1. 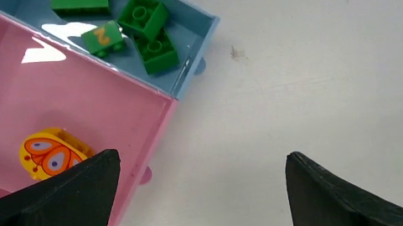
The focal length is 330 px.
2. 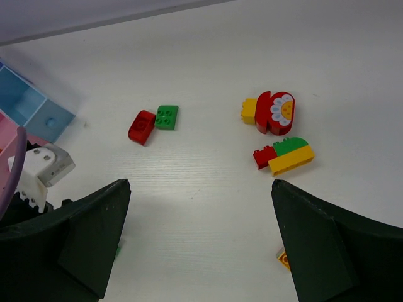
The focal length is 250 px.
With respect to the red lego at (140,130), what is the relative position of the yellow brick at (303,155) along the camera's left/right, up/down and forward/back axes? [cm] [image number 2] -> right by 25.5, then down by 4.3, then back by 9.6
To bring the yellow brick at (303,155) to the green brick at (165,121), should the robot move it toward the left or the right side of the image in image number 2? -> left
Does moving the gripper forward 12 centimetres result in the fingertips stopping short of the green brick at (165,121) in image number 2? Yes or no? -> yes
